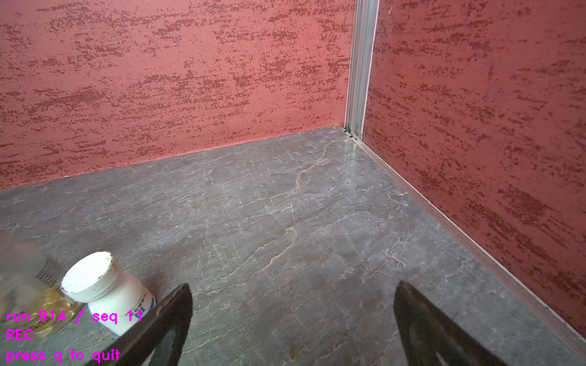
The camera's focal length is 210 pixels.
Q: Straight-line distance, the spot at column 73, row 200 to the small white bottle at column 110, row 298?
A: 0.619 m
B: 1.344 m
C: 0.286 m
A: C
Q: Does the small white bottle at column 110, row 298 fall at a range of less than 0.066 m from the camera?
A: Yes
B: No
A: B
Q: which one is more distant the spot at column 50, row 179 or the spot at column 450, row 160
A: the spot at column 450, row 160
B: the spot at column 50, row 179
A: B
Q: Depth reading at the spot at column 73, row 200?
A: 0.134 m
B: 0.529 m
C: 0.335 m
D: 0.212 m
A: C
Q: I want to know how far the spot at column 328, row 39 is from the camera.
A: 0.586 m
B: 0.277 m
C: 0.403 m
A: C
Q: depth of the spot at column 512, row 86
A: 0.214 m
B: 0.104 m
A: A
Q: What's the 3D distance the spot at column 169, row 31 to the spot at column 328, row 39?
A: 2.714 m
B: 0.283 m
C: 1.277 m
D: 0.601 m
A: B
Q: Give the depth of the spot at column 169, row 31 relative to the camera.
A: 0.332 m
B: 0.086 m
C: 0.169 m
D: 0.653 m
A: A
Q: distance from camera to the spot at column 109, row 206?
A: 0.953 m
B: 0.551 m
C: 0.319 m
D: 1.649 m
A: C
